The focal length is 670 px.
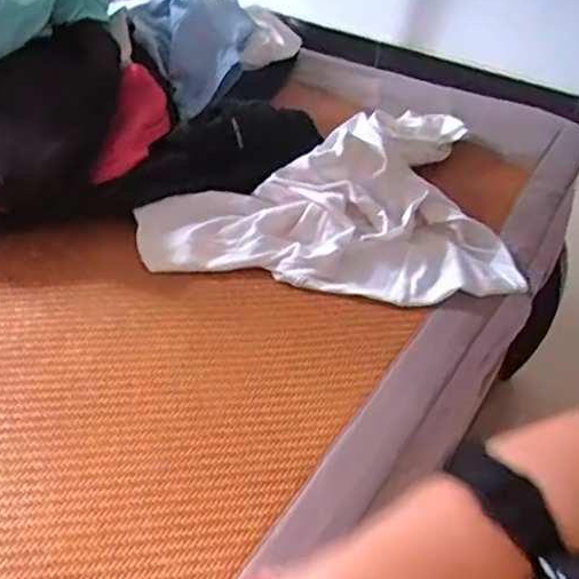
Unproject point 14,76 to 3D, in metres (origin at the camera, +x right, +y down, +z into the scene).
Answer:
(-0.293, -0.227, 0.714)

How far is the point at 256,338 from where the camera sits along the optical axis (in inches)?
22.86

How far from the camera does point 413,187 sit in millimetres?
693

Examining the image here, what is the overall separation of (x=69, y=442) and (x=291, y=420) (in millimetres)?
166

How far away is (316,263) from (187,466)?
233 millimetres

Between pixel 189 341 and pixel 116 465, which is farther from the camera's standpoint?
pixel 189 341

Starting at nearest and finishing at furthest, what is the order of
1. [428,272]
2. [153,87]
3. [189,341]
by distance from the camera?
[189,341]
[428,272]
[153,87]

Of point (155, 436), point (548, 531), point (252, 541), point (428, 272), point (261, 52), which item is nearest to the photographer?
point (548, 531)

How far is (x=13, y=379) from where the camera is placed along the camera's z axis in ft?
1.755

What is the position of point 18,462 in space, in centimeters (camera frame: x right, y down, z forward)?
(-19.3, 12.3, 48.1)

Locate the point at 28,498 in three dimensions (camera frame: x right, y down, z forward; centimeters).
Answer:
(-17.9, 14.3, 46.2)

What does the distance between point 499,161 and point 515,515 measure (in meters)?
0.566

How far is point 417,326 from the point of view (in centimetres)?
60.0

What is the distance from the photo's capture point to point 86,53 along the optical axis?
763 mm

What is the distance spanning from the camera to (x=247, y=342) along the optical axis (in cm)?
57.6

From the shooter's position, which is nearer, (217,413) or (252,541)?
(252,541)

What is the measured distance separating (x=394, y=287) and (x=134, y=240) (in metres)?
0.254

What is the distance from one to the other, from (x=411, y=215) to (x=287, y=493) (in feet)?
1.092

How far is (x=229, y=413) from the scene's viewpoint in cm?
52.3

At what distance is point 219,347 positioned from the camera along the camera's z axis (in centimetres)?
57.2

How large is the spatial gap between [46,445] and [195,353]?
0.447 feet

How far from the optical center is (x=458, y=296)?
0.621 metres

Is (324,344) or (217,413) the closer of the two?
(217,413)
